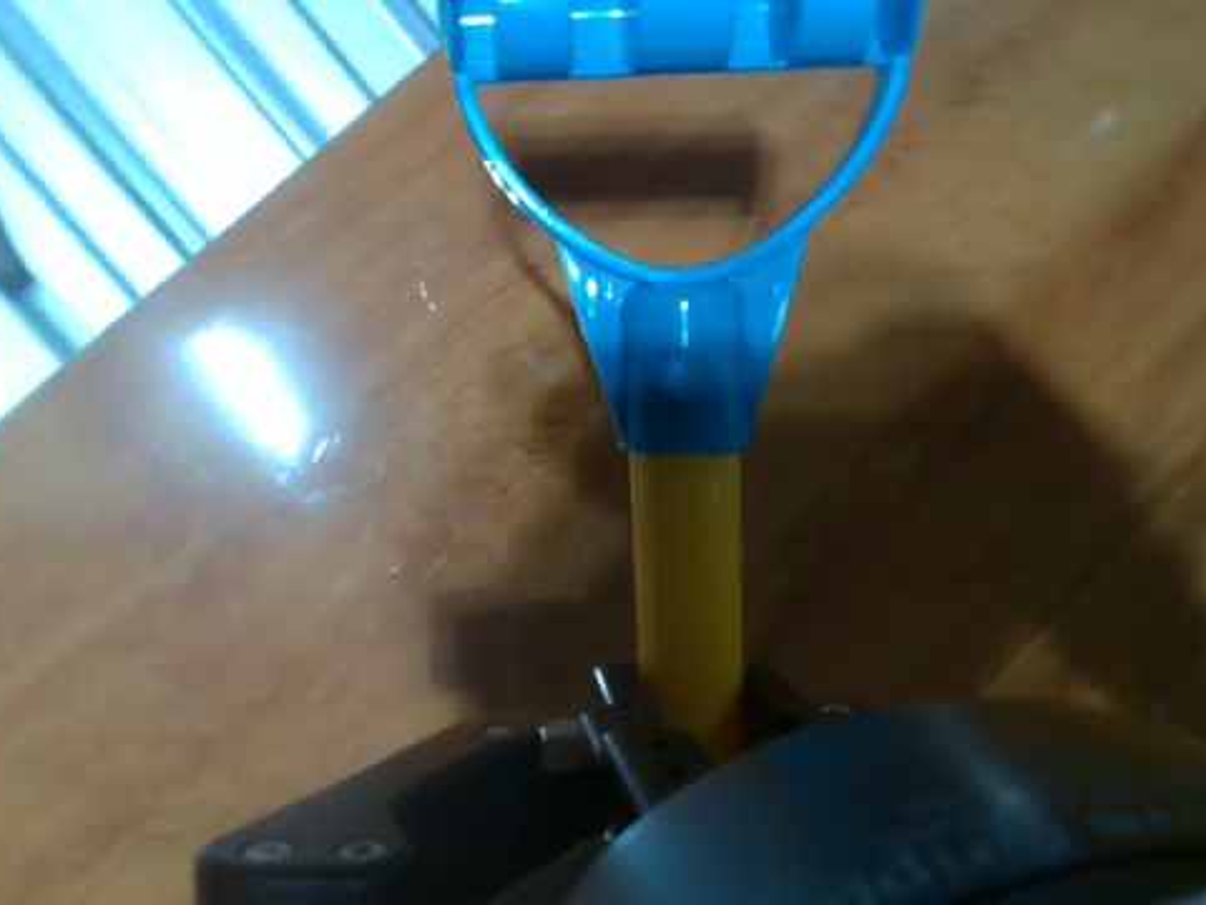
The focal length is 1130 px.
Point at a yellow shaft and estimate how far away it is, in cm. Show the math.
Location: (684, 486)
Opposite edges: (636, 608), (739, 605)
Size in pixels = sqrt((739 - 636)^2 + (608 - 605)^2) = 103 px
Actual size ≈ 1.4 cm
Depth = focal length * actual size / size in pixels = 1130 * 1.4 / 103 = 15.4 cm
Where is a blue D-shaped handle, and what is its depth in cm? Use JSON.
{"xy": [679, 323], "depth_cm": 15.2}
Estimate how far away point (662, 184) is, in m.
0.340
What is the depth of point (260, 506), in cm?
33.4
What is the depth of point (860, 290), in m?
0.347
